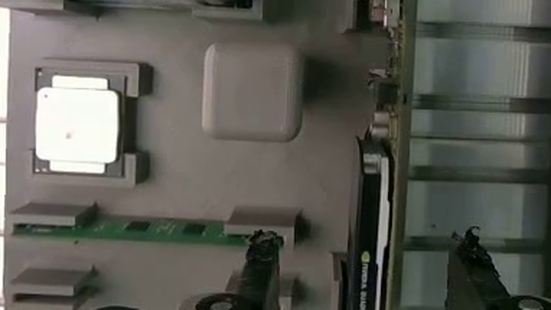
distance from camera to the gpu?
Roughly 23.4 cm
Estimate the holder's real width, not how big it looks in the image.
Roughly 2.9 cm
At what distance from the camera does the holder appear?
Roughly 16.6 cm
